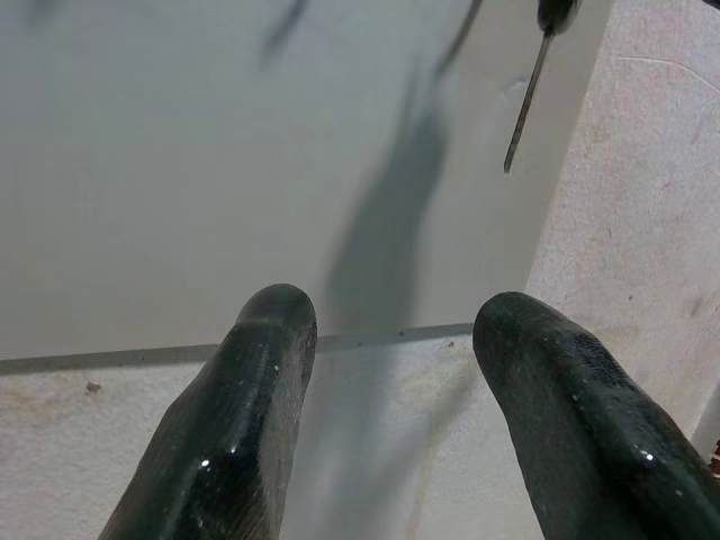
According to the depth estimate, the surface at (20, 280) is 15.3 centimetres from the camera.
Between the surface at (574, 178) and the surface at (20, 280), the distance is 24.1 centimetres.
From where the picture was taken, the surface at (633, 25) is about 20.7 centimetres away.
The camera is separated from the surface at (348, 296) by 20.6 centimetres.
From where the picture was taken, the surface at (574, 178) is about 23.2 centimetres away.
